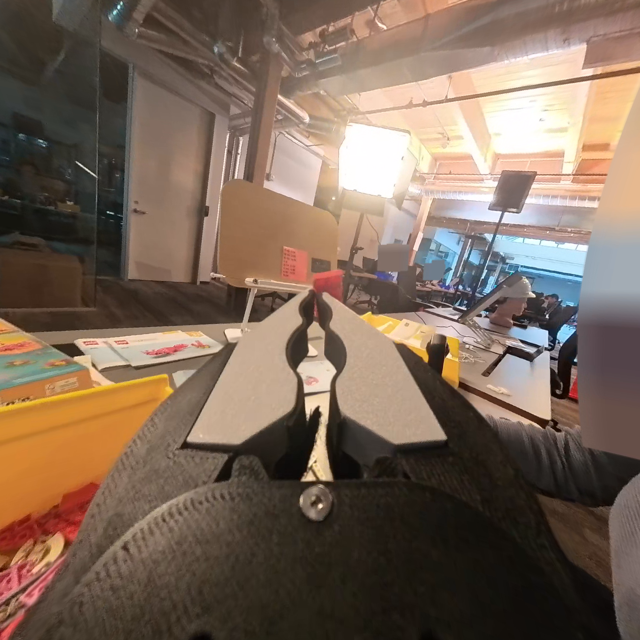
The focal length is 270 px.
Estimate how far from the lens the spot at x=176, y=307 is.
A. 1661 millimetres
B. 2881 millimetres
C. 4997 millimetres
B. 2881 millimetres
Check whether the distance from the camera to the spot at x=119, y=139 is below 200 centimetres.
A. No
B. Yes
A. No
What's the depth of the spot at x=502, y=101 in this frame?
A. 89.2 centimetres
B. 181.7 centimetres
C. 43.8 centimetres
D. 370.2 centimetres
D. 370.2 centimetres
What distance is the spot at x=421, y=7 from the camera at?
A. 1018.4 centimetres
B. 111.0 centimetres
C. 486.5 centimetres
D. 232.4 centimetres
D. 232.4 centimetres
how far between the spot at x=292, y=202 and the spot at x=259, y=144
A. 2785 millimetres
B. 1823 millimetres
A. 2785 millimetres
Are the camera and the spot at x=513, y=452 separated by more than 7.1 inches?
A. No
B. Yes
B. Yes
